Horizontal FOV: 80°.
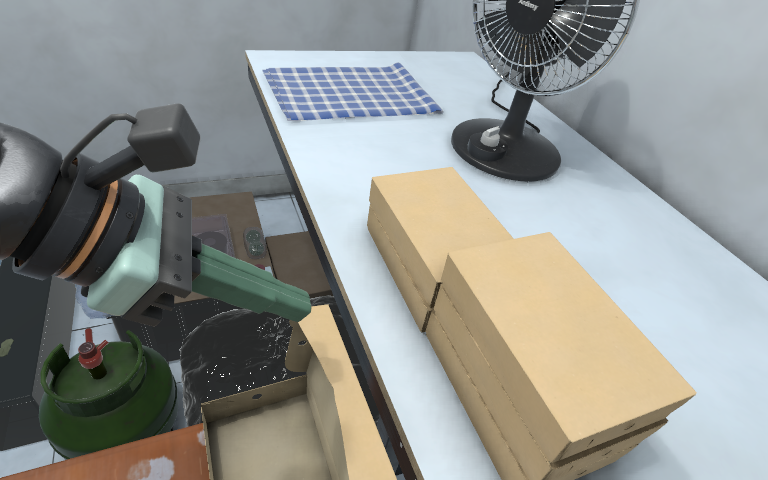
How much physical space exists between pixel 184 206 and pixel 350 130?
582 mm

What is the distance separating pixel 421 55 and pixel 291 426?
992 mm

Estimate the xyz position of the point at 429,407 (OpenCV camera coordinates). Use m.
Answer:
(0.045, 0.167, 0.453)

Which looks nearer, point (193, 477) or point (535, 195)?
point (193, 477)

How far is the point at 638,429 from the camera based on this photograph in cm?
36.7

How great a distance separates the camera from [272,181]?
1.853 m

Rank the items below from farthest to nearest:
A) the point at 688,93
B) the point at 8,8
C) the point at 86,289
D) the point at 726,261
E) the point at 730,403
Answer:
the point at 8,8 > the point at 688,93 > the point at 726,261 > the point at 730,403 > the point at 86,289

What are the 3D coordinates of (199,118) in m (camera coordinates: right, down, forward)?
(-0.642, -0.423, 1.582)

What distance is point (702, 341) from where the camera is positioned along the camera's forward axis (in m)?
0.573

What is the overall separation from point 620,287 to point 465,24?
3.326 ft

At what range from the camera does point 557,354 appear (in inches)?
14.12

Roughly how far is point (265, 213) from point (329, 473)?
140.7 centimetres

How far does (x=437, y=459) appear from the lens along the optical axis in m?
0.416

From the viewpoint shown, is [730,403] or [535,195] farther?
[535,195]

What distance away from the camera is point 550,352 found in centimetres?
35.9

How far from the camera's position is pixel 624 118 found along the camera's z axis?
2.968 feet

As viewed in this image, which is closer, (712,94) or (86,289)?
(86,289)

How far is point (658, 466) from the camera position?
441mm

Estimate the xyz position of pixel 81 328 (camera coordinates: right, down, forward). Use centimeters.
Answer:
(-86.8, 25.4, 130.5)

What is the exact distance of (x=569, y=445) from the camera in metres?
0.311

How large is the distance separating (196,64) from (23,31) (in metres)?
0.441

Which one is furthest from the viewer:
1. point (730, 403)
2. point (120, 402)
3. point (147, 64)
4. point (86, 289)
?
point (147, 64)

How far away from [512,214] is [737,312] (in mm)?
329
